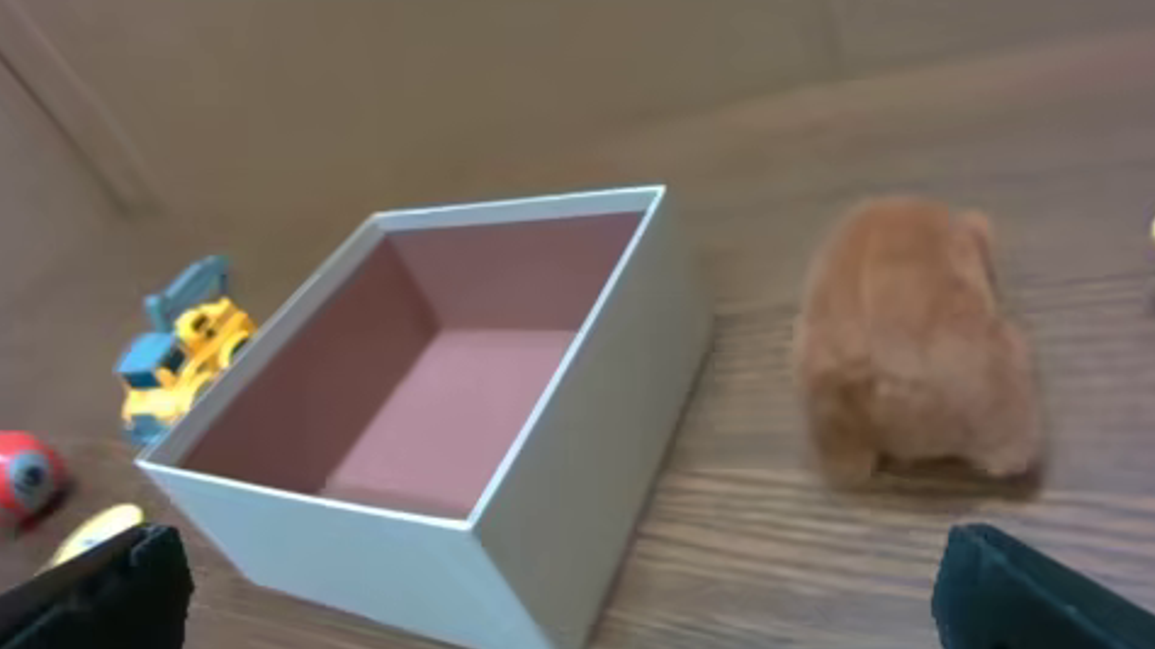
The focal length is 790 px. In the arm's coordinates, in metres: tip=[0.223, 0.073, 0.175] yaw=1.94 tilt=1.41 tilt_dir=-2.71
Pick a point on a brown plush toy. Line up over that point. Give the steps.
Brown plush toy: at (908, 346)
Where the gripper would land: below the picture
Gap right in the picture ≈ 0.084 m
Gap up in the picture ≈ 0.152 m
Picture right, in the arm's axes = (cos(yaw), sin(yaw)) = (cos(1.94), sin(1.94)) = (-0.361, 0.933)
Picture up, in the arm's axes = (-sin(yaw), cos(yaw)) = (-0.933, -0.361)
Move = gap right × picture right + gap up × picture up = 0.084 × (-0.361, 0.933) + 0.152 × (-0.933, -0.361) = (-0.172, 0.024) m
New position = tip + move = (0.223, 0.073) + (-0.172, 0.024) = (0.051, 0.097) m
Distance to move = √((-0.172)² + 0.024²) = 0.174 m
Lined up to begin with (within 0.02 m)? 0.174 ≥ 0.02, so no
